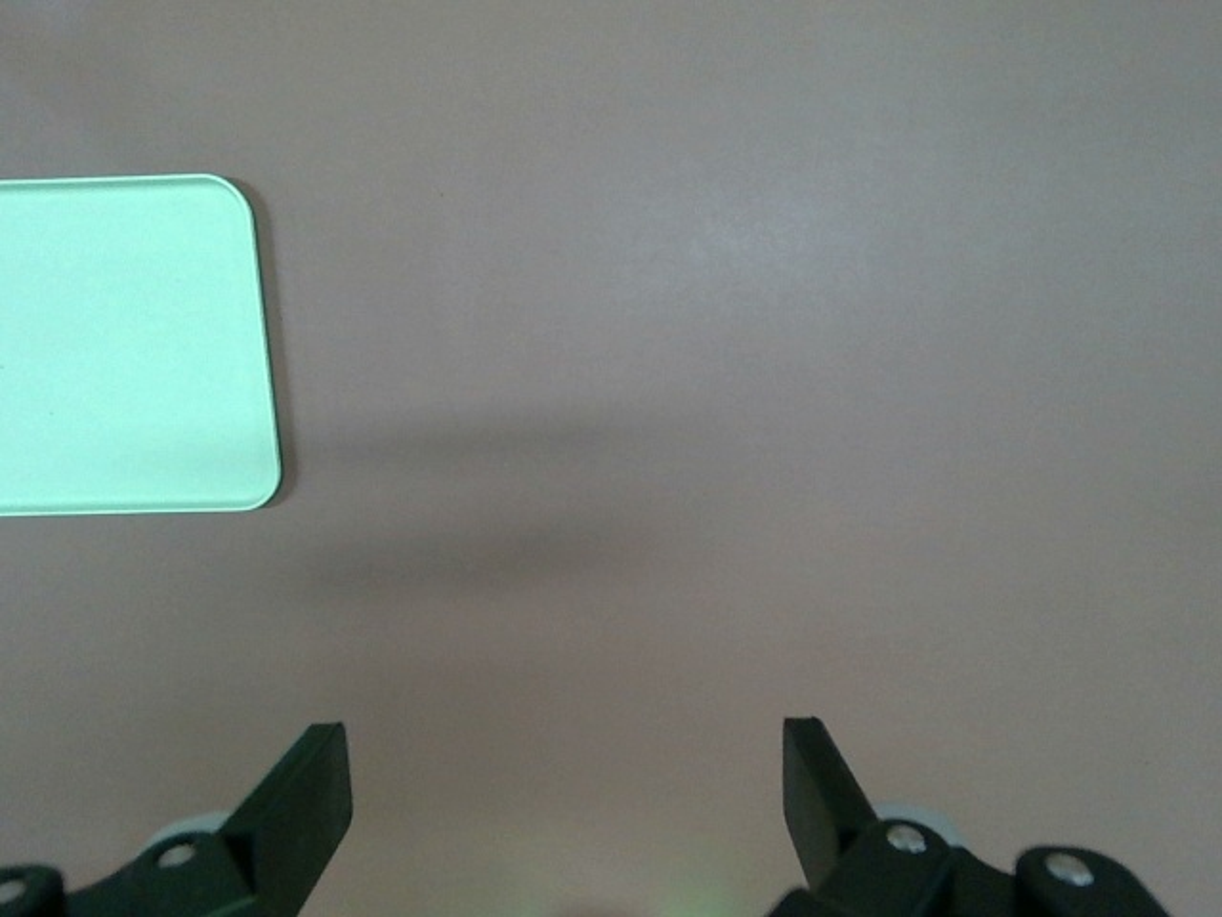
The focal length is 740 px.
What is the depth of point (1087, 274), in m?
0.563
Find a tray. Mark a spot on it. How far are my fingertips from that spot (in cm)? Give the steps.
Where the fingertips would meet: pixel (567, 730), depth ≈ 16.4 cm
Tray: pixel (138, 409), depth ≈ 60.4 cm
Forward = object depth - fingertip depth = 60.4 - 16.4 = 44.0 cm
Right of the fingertips ≈ -38.3 cm
Down from the fingertips ≈ -10.2 cm
Straight-line distance = sqrt(forward^2 + right^2 + down^2) = sqrt(44.0^2 + (-38.3)^2 + (-10.2)^2) = 59.2 cm
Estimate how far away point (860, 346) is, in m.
0.580
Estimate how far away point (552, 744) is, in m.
0.656
